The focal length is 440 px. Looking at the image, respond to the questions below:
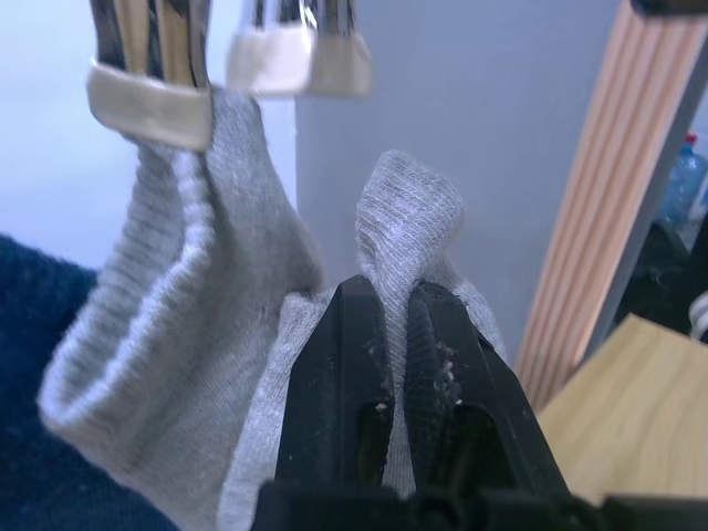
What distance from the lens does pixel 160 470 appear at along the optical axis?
9.5 centimetres

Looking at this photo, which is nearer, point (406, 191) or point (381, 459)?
point (381, 459)

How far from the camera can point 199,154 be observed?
0.090 m

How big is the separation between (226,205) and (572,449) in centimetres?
25.7

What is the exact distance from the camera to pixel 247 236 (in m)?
0.096

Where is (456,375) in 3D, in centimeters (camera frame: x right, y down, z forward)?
(1.6, 1.7, 6.6)

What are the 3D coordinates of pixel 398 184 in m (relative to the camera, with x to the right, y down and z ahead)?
(0.011, -0.018, 0.098)

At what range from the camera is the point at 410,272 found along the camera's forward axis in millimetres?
91

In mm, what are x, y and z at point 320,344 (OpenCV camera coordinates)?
(-5, 13, 73)

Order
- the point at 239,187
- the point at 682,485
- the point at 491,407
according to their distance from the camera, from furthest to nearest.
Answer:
the point at 682,485, the point at 239,187, the point at 491,407

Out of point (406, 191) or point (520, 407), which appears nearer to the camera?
point (520, 407)

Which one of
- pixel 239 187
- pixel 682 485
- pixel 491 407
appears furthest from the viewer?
pixel 682 485

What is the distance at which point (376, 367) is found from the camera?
0.066 meters

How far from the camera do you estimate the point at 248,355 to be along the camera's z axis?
0.324 feet

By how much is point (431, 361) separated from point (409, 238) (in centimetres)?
3.1

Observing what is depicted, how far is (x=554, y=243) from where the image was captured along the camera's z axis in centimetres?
38.7

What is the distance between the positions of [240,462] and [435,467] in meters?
0.042

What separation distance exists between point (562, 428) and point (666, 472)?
56 mm

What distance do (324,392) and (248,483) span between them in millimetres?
37

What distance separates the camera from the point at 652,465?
24.5 centimetres

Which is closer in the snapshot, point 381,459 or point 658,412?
point 381,459

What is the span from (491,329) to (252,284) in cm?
5.3

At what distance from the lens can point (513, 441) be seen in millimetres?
61
